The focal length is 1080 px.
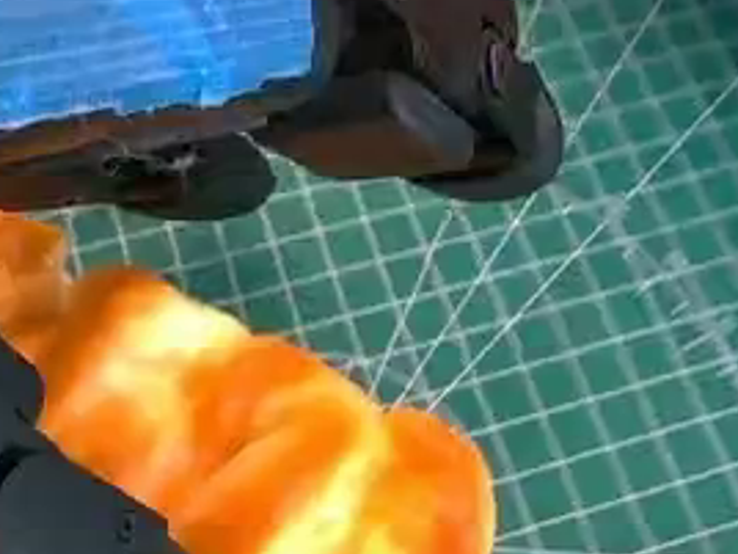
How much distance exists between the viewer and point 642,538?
0.196m

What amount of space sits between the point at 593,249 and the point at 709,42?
5.9 cm

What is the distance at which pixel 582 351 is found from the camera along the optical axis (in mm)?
210

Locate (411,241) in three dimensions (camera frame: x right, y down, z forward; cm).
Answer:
(0.8, -0.7, 21.7)

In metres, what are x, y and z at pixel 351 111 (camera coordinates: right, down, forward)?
(-0.002, -0.017, 0.111)

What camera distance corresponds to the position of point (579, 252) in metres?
0.218

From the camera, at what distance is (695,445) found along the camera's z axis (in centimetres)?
20.3

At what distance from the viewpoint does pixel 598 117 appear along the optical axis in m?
0.231

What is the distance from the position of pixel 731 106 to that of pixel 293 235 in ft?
0.322

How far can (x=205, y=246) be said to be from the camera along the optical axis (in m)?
0.214

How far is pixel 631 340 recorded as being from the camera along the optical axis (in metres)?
0.211

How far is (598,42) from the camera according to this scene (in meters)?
0.239

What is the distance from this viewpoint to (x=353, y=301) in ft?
0.694

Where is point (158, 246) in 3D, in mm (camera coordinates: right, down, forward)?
(-42, -6, 214)
